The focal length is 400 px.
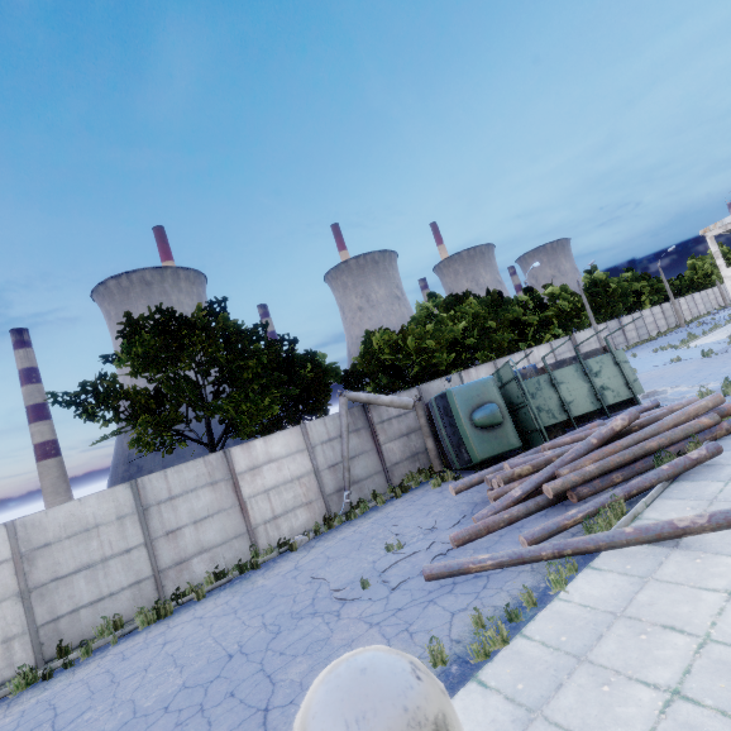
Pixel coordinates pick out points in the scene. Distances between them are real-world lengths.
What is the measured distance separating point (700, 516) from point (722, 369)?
17.1 m

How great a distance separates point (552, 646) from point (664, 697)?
4.56ft

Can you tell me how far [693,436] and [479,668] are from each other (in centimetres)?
865

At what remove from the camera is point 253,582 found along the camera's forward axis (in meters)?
11.5

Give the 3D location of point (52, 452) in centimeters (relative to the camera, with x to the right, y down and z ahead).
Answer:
(-6080, 1682, 7844)

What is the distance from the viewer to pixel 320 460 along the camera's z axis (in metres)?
15.6

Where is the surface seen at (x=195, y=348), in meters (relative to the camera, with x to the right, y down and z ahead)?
(-6.53, -0.65, 15.44)

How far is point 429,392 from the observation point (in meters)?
18.9

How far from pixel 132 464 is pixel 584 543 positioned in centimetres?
8564

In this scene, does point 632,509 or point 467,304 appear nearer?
point 632,509

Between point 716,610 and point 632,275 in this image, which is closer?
point 716,610

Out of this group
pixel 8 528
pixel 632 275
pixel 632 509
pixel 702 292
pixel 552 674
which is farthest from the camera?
pixel 702 292

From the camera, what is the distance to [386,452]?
17.0m

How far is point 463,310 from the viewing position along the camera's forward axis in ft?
79.0

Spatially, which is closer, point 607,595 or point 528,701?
point 528,701

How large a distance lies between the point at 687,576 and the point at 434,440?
35.1 ft

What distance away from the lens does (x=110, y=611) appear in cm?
1136

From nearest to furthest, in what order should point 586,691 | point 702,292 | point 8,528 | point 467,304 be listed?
point 586,691 → point 8,528 → point 467,304 → point 702,292

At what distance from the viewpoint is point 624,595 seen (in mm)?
6119

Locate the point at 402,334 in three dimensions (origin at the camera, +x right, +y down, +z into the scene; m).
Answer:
(1.98, -1.66, 21.72)

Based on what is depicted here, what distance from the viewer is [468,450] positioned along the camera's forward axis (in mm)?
14589

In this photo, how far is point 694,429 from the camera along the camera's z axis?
35.1 feet

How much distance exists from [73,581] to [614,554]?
519 inches
